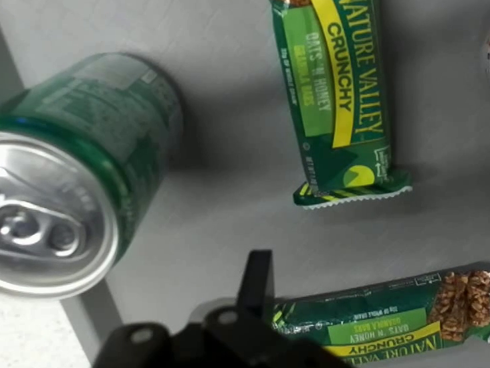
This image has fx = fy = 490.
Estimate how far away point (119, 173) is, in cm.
14.2
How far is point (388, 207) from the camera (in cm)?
25.6
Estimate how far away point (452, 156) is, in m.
0.243
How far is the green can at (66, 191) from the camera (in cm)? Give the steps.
Real size ≈ 5.7 cm
Endpoints: (14, 98), (109, 268)
Size in the image = √((109 − 14)² + (268 − 98)²) = 195 px
Depth = focal length × real size ÷ size in the image = 490 × 5.7 ÷ 195 = 14.3 cm
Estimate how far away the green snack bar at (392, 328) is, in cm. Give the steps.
Real size ≈ 4.2 cm
Endpoints: (384, 283), (397, 356)
Size in the image = √((397 − 384)² + (356 − 283)²) = 74 px
Depth = focal length × real size ÷ size in the image = 490 × 4.2 ÷ 74 = 27.8 cm
